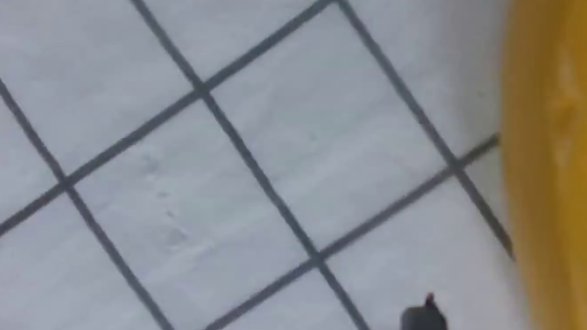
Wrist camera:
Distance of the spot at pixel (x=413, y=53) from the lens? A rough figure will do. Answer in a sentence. In this image, the depth of the spot at pixel (x=413, y=53) is roughly 18 cm.
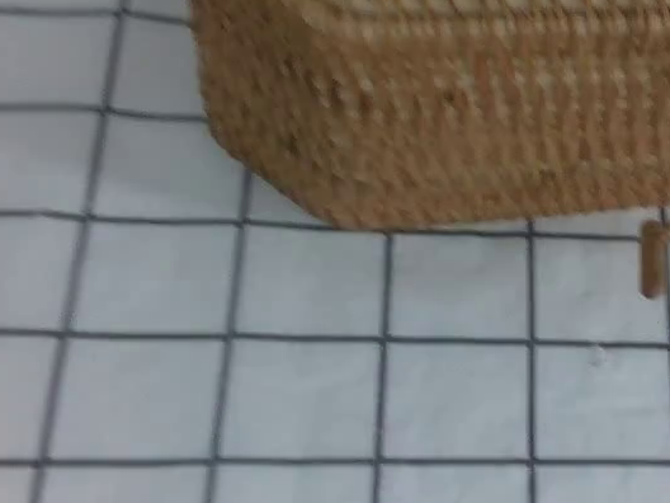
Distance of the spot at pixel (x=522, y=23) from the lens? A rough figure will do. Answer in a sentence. In this image, the depth of the spot at pixel (x=522, y=23) is roughly 28 cm.
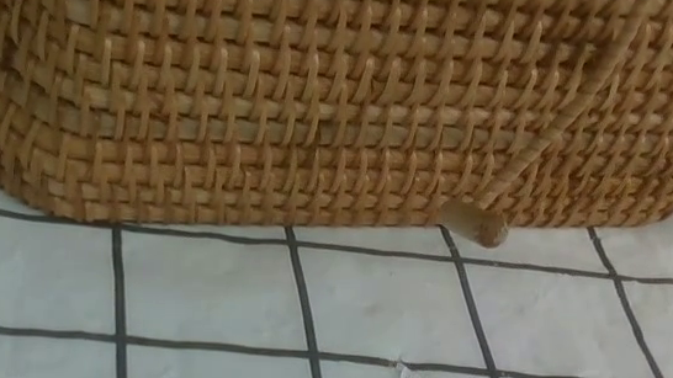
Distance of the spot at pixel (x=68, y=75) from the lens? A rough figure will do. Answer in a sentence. In this image, the depth of the spot at pixel (x=68, y=75) is roughly 25 cm.
